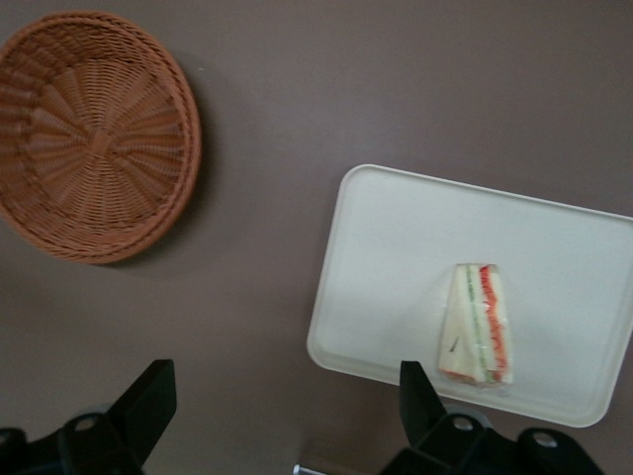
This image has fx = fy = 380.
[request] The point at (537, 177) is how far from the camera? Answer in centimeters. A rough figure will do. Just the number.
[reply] 46
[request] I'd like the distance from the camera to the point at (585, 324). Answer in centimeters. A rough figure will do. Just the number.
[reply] 47
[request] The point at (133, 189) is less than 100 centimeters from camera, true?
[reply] yes
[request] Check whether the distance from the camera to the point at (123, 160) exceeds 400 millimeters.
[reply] yes
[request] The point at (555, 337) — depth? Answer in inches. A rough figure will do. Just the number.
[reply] 19
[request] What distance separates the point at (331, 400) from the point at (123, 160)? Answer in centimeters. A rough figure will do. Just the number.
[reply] 41
